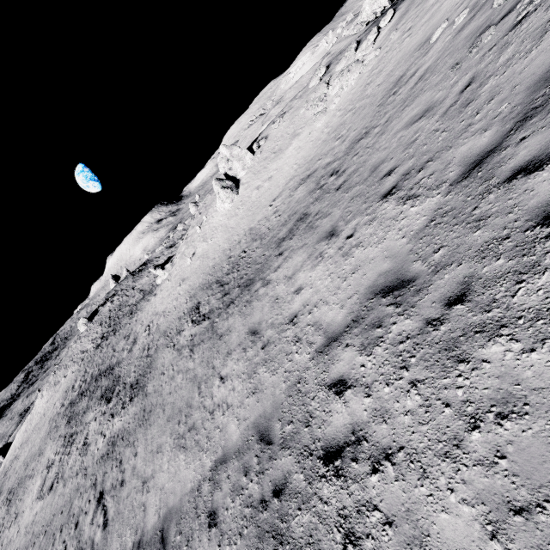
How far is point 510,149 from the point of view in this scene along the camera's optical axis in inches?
165

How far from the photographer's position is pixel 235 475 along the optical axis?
6031 millimetres

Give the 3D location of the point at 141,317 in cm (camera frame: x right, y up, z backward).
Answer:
(-1728, -550, -3556)

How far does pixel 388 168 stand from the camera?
25.7 ft

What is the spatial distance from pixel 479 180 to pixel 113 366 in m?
33.9

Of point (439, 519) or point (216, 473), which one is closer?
point (439, 519)

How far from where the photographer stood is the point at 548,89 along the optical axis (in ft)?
13.6

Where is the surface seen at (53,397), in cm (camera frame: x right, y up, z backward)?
(-3508, -1941, -4359)

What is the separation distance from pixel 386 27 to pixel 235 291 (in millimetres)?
18954

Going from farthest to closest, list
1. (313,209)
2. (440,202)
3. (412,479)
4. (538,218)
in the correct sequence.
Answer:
(313,209) → (440,202) → (538,218) → (412,479)

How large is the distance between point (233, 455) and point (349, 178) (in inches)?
379

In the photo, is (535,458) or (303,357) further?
(303,357)

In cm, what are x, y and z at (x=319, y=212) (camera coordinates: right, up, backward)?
(180, 253, -1116)

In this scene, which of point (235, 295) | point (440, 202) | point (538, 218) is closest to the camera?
point (538, 218)

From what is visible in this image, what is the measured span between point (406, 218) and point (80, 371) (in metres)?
50.5

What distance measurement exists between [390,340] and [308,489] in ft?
8.44

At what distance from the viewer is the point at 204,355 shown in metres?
12.9

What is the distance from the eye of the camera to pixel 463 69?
6.91 meters

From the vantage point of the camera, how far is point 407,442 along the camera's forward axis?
3180mm

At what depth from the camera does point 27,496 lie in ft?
72.4

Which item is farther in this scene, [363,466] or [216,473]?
[216,473]

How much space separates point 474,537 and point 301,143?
2173cm

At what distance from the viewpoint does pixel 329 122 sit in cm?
1759
